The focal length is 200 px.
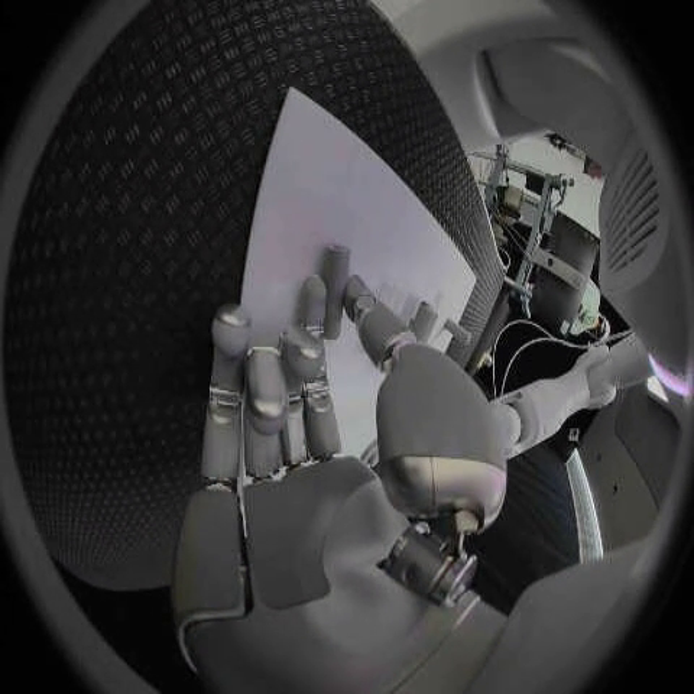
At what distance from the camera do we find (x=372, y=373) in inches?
8.35

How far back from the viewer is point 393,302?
18.0 cm

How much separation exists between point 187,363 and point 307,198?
10.4 centimetres

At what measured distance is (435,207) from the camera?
16.4 cm

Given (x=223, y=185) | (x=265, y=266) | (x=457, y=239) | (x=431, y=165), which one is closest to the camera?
(x=223, y=185)

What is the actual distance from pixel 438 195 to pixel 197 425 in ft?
0.88

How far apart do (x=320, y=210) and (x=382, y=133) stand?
0.217ft

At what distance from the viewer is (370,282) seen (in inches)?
5.94

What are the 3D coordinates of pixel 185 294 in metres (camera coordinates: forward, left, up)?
(0.080, 0.081, 0.021)

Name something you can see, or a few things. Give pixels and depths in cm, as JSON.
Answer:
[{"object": "board", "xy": [334, 190], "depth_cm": 10.1}, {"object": "small grey peg", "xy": [336, 282], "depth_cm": 12.1}]

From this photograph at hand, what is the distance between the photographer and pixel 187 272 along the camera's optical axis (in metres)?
0.08

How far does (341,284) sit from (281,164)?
0.223ft

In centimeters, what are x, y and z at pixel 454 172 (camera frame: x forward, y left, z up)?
(16.0, -12.5, 15.3)

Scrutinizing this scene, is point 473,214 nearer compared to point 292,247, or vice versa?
point 292,247

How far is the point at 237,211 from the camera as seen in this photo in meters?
0.08

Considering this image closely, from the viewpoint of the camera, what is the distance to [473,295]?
360 millimetres

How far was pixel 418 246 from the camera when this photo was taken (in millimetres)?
168

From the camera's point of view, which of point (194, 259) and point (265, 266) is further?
point (265, 266)
